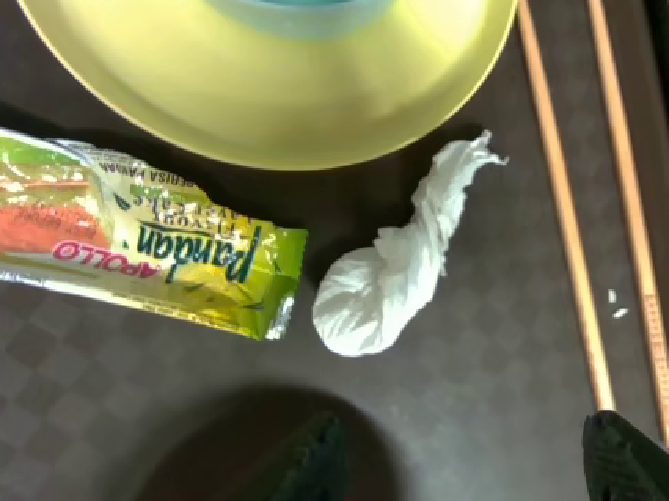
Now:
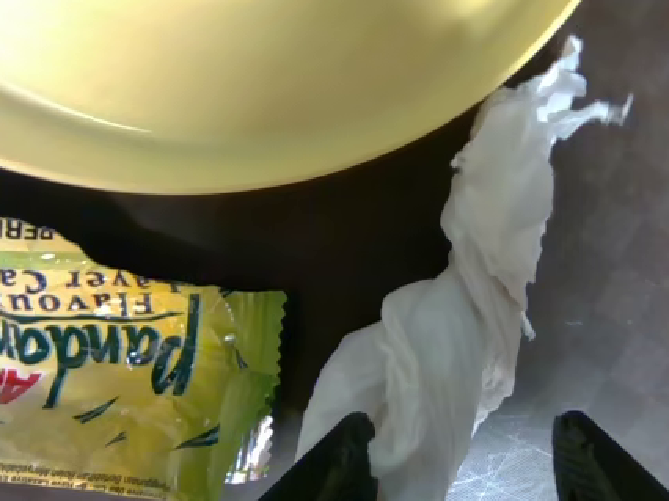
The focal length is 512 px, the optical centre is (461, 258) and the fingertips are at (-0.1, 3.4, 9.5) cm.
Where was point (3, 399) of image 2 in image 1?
[142, 276]
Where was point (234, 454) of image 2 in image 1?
[272, 316]
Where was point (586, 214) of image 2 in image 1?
[476, 208]
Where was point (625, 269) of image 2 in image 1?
[495, 240]
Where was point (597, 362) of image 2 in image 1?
[478, 291]
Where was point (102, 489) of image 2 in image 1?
[203, 321]
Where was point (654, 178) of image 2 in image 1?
[513, 192]
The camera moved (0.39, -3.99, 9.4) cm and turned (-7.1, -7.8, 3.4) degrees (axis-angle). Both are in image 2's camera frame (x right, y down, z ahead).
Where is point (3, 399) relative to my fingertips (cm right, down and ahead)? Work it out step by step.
In image 1: (142, 276)
Lens distortion: small
Corrected for the turn = (142, 276) rotated by (7.1, 7.8, -3.4) degrees = (231, 229)
Disparity in x = 231 - 3 = 228 px
Pixels from centre = 231 - 461 = -230 px
Depth = (focal length * move right - pixels from centre * move ahead) / disparity = (512 * 0.39 - (-230) * 9.4) / 228 = (199.68 - (-2162)) / 228 = 2361.68 / 228 = 10.4 cm
Right of the camera = (x - centre x) * depth / focal length = (3 - 461) * 10.4 / 512 = -9.3 cm
Down from the camera = (y - centre y) * depth / focal length = (399 - 258) * 10.4 / 512 = 2.9 cm
From the fingertips = (right, down, depth) - fingertips = (-9.3, 2.9, 10.4) - (-0.1, 3.4, 9.5) = (-9.2, -0.5, 0.9) cm
Between the fingers? no
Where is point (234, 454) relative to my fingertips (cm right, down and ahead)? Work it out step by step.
In image 1: (272, 316)
Lens distortion: small
Corrected for the turn = (272, 316) rotated by (7.1, 7.8, -3.4) degrees = (351, 260)
Disparity in y = 260 - 454 = -194 px
Pixels from centre = 260 - 258 = 2 px
Depth = (focal length * move down - pixels from centre * move ahead) / disparity = (512 * (-3.99) - 2 * 9.4) / (-194) = (-2042.88 - 18.8) / (-194) = -2061.68 / (-194) = 10.6 cm
Right of the camera = (x - centre x) * depth / focal length = (234 - 461) * 10.6 / 512 = -4.7 cm
Down from the camera = (y - centre y) * depth / focal length = (454 - 258) * 10.6 / 512 = 4.1 cm
From the fingertips = (right, down, depth) - fingertips = (-4.7, 4.1, 10.6) - (-0.1, 3.4, 9.5) = (-4.6, 0.7, 1.1) cm
Between the fingers? maybe
